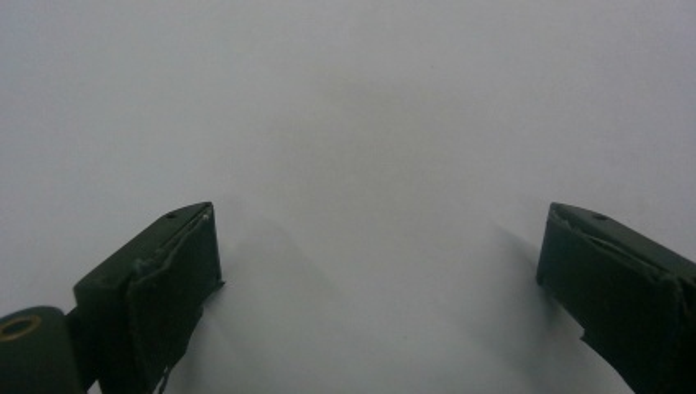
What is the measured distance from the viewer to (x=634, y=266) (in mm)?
62

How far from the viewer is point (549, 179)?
0.409 ft

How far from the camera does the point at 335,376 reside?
0.339ft

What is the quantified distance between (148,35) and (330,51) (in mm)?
78

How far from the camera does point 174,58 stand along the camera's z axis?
0.14 m

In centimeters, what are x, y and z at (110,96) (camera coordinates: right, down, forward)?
(-9.2, -4.0, 13.8)

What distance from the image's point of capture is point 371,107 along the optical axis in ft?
0.44

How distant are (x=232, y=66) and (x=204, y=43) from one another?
0.02 metres

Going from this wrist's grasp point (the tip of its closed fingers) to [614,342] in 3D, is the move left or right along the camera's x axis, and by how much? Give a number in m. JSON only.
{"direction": "right", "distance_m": 0.042}

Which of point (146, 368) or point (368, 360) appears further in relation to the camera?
point (368, 360)

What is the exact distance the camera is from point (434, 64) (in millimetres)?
143

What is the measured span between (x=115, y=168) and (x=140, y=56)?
51 millimetres

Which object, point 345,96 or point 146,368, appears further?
point 345,96

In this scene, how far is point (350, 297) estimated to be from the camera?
112 millimetres

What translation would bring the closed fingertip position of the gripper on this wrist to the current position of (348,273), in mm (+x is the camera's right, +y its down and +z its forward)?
(-8, 16, 3)

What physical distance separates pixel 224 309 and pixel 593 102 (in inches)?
6.01

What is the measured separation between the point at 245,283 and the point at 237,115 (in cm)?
6.2

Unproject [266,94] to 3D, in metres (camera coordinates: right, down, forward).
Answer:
(-0.031, -0.040, 0.137)

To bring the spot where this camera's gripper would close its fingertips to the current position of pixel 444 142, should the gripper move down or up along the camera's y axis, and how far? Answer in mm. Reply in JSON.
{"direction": "up", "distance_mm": 29}

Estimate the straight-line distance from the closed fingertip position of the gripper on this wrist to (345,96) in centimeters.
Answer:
5.4

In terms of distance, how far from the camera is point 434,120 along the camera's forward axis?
5.22 inches

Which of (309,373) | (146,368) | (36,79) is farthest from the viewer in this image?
(36,79)

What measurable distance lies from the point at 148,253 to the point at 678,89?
189 millimetres

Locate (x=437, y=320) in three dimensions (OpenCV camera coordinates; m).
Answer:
(0.028, 0.038, 0.110)

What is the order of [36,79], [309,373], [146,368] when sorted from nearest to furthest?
[146,368], [309,373], [36,79]

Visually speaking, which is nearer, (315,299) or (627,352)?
(627,352)

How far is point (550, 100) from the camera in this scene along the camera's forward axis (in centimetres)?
13.6
